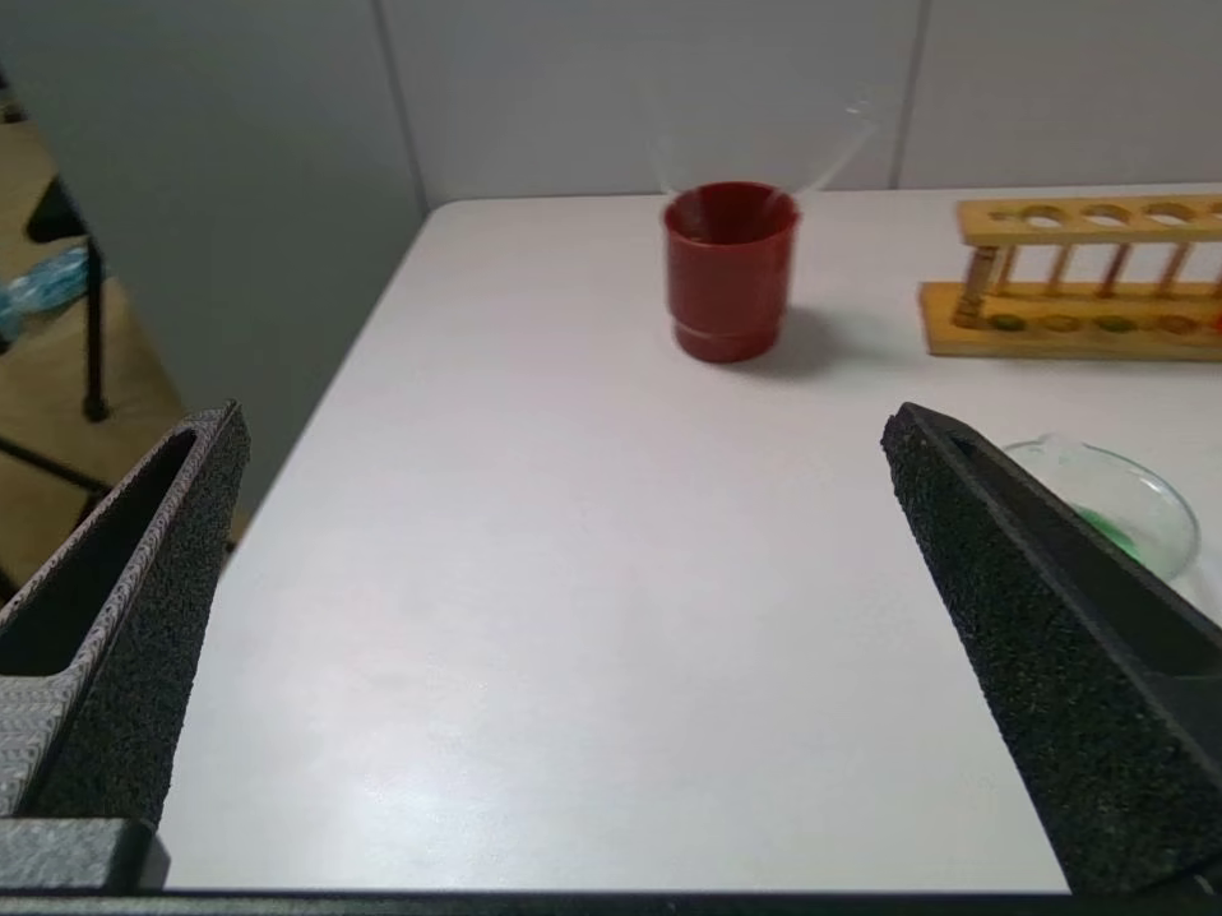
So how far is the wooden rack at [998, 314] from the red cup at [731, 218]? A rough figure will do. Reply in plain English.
The actual distance between the wooden rack at [998, 314] and the red cup at [731, 218] is close to 7 inches.
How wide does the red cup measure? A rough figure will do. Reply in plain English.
From the image, the width of the red cup is estimated at 3 inches.
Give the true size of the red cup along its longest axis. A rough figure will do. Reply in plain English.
The overall length of the red cup works out to 5 inches.
